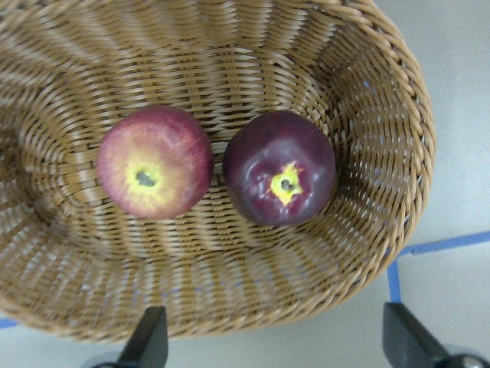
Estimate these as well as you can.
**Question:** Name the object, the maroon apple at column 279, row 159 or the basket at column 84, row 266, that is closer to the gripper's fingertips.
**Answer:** maroon apple

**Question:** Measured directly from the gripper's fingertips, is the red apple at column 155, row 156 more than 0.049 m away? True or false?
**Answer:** True

